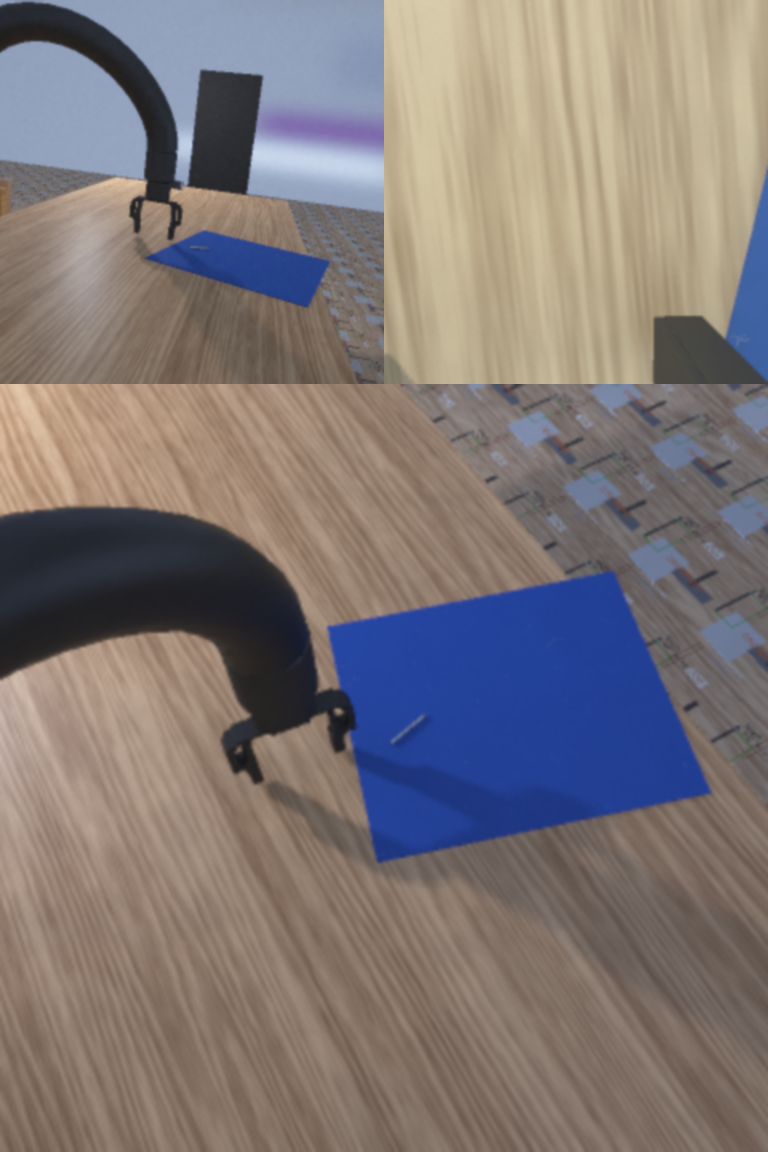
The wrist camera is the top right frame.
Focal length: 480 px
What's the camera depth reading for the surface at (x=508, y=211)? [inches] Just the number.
4.8
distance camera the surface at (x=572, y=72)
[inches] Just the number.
4.6
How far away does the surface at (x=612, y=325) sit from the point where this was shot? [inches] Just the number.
5.0
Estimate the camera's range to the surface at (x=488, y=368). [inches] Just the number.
5.0
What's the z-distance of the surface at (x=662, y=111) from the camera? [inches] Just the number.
4.7
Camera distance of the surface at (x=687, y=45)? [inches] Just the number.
4.7
